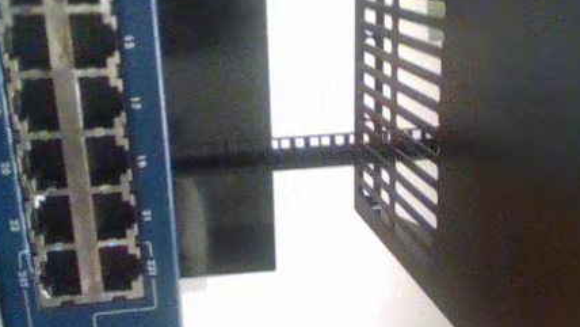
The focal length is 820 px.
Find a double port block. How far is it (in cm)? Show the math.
Position in the image: (57, 31)
Endpoints: (14, 130), (125, 116)
Span in the image = sqrt((125 - 14)^2 + (130 - 116)^2) = 112 px
True span ≈ 2.5 cm
Distance from the camera = focal length * true span / span in the image = 820 * 2.5 / 112 = 18.3 cm
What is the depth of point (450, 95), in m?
0.431
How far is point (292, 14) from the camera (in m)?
1.770
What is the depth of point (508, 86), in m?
0.360
